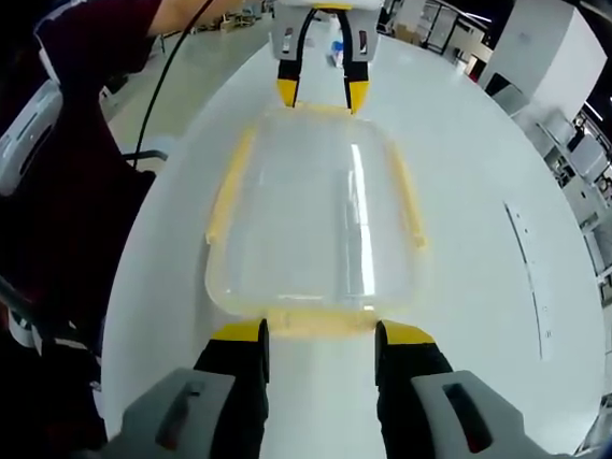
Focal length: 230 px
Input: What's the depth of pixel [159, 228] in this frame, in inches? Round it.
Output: Somewhere near 8 inches.
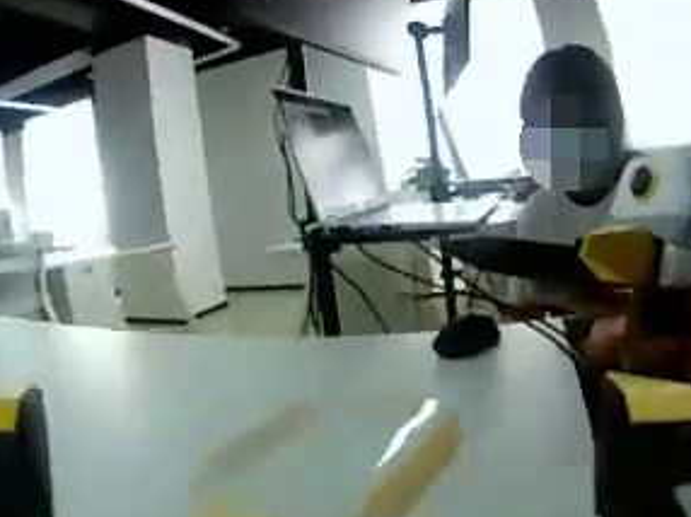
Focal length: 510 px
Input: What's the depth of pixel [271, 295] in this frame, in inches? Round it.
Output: Somewhere near 192 inches.
